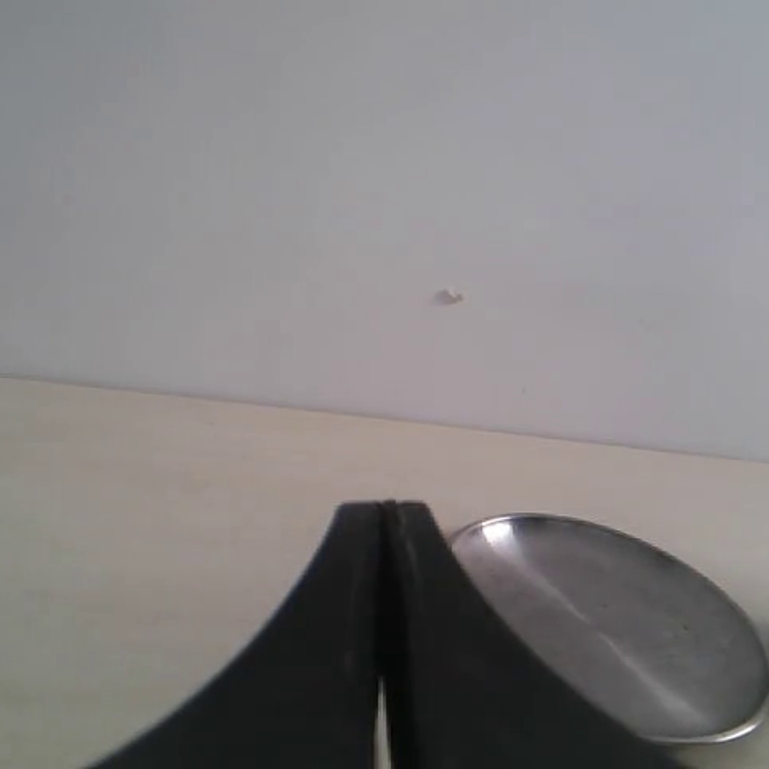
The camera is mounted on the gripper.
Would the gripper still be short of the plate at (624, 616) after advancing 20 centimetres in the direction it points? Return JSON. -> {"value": true}
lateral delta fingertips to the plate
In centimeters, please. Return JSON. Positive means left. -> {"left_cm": -15.1}
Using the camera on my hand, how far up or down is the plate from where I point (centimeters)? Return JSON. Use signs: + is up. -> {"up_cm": -25.9}
